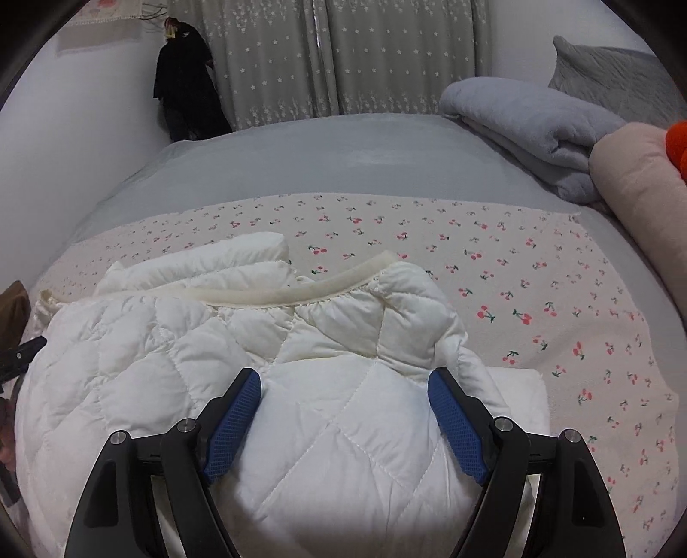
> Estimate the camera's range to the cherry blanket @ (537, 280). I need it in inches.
Approx. 8.4 inches
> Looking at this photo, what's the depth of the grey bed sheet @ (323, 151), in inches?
Approx. 20.5 inches
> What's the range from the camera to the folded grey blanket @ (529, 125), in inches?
Approx. 14.1 inches
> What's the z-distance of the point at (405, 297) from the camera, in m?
Approx. 0.129 metres
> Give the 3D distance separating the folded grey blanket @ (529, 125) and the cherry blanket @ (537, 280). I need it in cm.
Approx. 40.8 centimetres
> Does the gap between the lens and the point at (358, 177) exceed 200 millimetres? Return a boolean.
True
